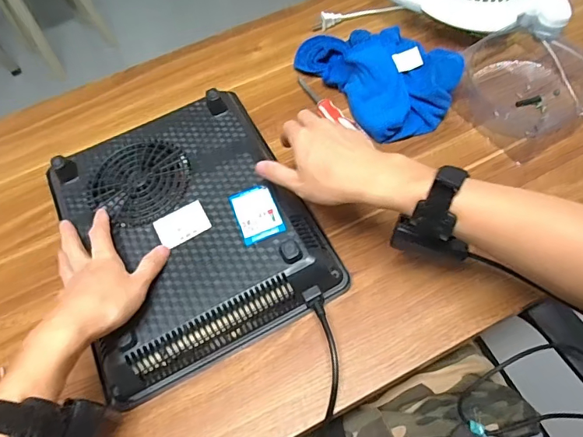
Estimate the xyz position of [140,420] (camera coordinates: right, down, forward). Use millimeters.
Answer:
(-151, 202, 451)

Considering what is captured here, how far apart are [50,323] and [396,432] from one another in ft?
1.318

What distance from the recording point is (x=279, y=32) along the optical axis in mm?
727

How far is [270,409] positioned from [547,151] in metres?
0.457

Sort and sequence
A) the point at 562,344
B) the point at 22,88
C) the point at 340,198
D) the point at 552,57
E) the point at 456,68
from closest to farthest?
the point at 340,198 → the point at 562,344 → the point at 456,68 → the point at 552,57 → the point at 22,88

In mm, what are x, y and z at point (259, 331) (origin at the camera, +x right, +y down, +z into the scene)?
(-34, 120, 471)

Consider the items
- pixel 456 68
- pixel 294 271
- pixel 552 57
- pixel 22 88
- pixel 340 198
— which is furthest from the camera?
pixel 22 88

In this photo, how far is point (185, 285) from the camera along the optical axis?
459 millimetres

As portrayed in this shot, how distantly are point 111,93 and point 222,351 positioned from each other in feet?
1.487

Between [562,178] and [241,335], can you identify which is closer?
[241,335]

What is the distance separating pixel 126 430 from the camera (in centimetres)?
44.8

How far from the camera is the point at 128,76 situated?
0.710 meters

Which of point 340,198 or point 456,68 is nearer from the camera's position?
point 340,198

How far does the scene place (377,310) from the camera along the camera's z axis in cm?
47.0

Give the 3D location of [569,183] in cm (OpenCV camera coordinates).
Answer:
(34.7, -4.4, 53.5)

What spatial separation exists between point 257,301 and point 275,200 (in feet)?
0.371

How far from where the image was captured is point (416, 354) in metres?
0.445

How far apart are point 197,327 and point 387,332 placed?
19.5 centimetres

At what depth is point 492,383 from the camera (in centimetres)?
56.3

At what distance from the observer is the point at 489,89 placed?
62.9cm

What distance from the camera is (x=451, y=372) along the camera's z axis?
55.7 cm

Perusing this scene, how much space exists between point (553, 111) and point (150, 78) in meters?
0.589

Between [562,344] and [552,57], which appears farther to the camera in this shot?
[552,57]
